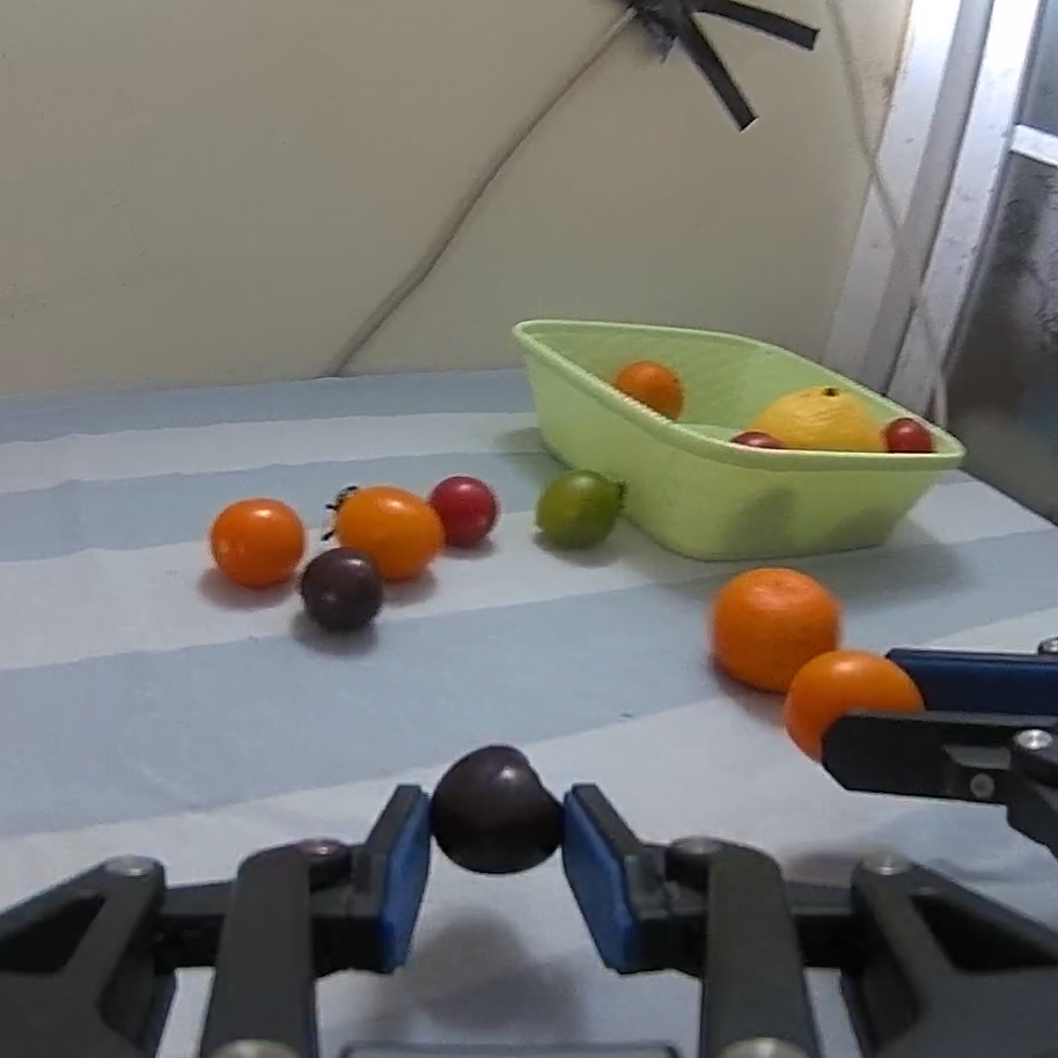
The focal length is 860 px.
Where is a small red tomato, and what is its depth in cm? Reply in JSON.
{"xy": [464, 502], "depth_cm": 30.7}
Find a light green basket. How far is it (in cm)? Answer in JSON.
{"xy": [708, 497], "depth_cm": 31.3}
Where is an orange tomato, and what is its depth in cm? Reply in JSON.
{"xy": [837, 685], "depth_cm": 18.4}
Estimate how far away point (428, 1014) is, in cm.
15.6
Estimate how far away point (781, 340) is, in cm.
66.7
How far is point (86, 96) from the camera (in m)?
0.33
